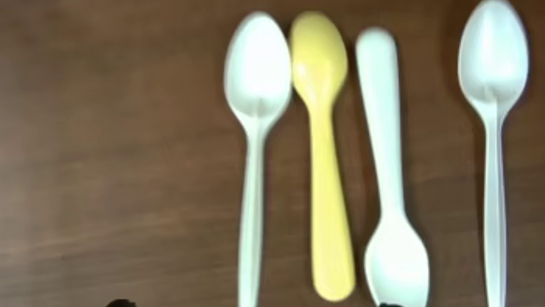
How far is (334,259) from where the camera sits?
0.271 meters

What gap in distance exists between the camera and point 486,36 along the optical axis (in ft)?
0.891

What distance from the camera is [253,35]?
0.896 feet

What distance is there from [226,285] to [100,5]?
0.179 m

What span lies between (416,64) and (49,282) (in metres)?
0.241

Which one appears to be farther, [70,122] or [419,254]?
[70,122]

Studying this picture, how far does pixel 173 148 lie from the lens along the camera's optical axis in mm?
287

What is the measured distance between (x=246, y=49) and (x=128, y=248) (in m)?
0.129

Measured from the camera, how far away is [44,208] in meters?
0.286

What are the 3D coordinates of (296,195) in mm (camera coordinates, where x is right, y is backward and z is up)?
(13, -283, -23)

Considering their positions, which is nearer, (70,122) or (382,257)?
(382,257)

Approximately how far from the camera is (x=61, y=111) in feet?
0.953

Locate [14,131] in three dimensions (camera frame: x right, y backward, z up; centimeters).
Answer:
(-15.1, -29.0, 1.3)

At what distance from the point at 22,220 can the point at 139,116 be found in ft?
0.295

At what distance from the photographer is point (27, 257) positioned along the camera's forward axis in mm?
283

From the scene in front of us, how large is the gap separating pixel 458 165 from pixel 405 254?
5.8cm

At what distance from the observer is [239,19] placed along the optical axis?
29.3 cm

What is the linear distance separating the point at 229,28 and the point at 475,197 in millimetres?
167

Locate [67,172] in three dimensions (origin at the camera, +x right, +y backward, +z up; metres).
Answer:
(-0.118, -0.287, -0.011)

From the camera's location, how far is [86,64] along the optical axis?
293 mm
